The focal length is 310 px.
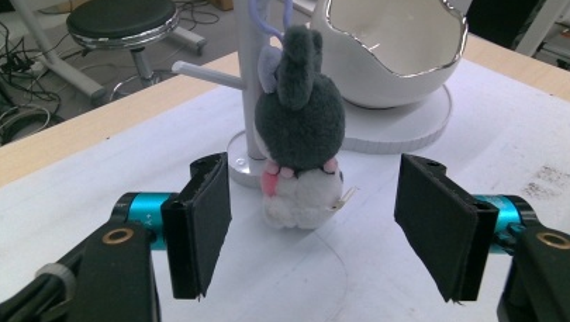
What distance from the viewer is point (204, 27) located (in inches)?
72.91

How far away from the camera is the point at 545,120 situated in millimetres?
312

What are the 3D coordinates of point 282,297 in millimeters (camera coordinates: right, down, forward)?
(-2, 85, 190)

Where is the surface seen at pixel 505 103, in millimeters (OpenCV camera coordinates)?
(240, -63, 330)

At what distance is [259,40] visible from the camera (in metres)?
0.17

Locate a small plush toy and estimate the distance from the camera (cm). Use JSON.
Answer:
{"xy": [300, 142], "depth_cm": 17.4}

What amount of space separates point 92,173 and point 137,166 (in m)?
0.04

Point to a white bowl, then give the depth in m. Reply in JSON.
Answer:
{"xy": [396, 51], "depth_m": 0.307}

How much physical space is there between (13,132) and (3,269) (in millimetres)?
1356

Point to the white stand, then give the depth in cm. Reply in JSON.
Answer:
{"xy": [251, 78], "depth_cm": 18.7}

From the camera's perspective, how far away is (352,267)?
0.668ft

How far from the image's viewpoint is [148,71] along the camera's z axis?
1109mm

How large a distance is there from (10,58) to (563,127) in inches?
76.86

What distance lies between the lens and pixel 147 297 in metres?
0.05

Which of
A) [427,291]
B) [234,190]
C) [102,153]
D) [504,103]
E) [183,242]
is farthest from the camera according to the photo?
[504,103]

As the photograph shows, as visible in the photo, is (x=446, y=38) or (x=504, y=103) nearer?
(x=446, y=38)

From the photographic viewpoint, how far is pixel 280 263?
0.20 metres

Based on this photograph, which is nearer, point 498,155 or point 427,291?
point 427,291

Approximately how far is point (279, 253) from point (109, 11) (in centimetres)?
100.1

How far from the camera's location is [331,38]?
0.24 metres
